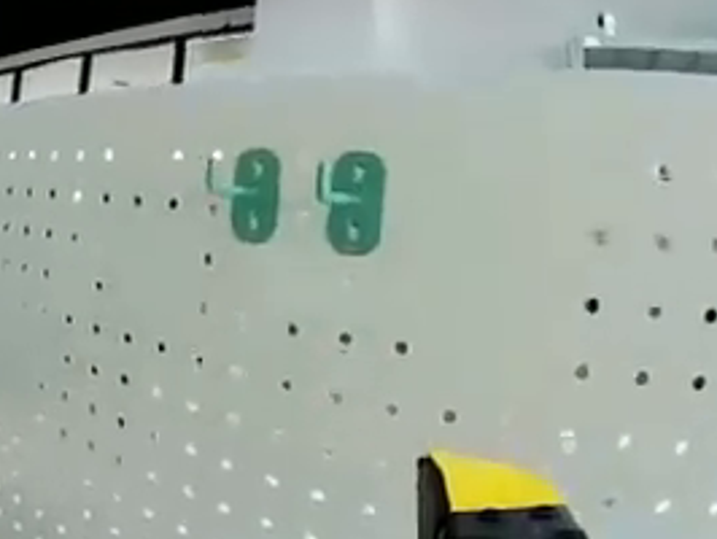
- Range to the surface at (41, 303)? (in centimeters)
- 32.7 centimeters.
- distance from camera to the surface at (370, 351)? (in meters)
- 0.248 meters.
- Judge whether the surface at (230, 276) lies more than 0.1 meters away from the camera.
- Yes.
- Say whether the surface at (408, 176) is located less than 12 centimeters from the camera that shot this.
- No.
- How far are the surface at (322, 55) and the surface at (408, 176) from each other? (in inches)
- 106.5 inches.
